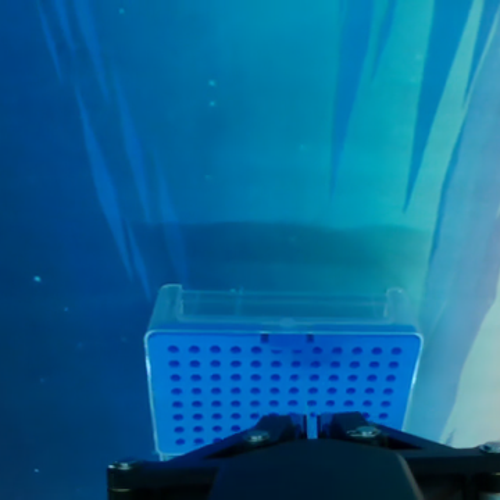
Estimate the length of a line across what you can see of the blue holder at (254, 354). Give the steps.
Actual size ≈ 12.4 cm
Edges: (148, 373), (420, 340)
Size in pixels = sqrt((420 - 148)^2 + (373 - 340)^2) = 274 px
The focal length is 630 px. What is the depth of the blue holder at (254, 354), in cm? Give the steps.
Depth = focal length * actual size / size in pixels = 630 * 12.4 / 274 = 28.5 cm
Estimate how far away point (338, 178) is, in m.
0.270
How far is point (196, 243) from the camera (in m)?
0.285
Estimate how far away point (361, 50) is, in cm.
23.9
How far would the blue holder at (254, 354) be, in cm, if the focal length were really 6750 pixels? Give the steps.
Depth = focal length * actual size / size in pixels = 6750 * 12.4 / 274 = 305.5 cm
